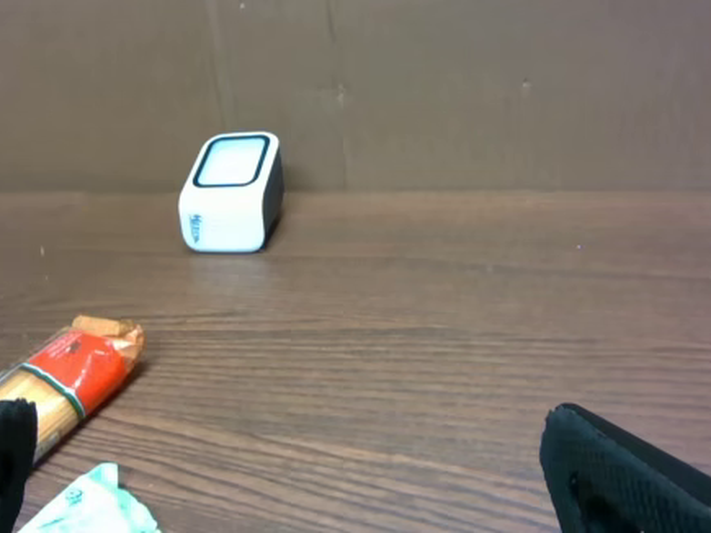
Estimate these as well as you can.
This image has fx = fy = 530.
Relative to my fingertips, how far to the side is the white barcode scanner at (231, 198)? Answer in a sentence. The TCP must translate sideways to align with the white barcode scanner at (231, 198), by 5.7 centimetres left.
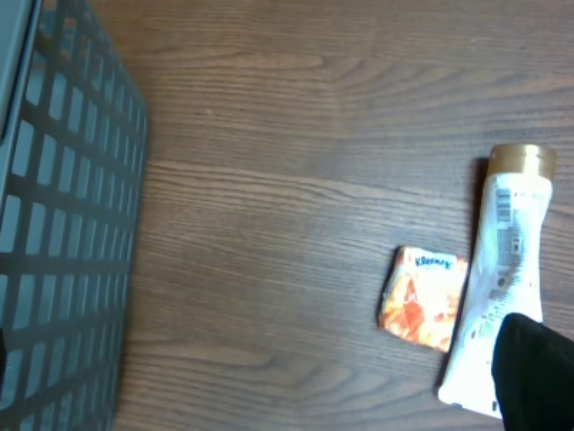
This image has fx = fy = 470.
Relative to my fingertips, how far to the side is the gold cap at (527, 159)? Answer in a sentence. The TCP must translate sideways to align with the gold cap at (527, 159), by 22.4 centimetres right.
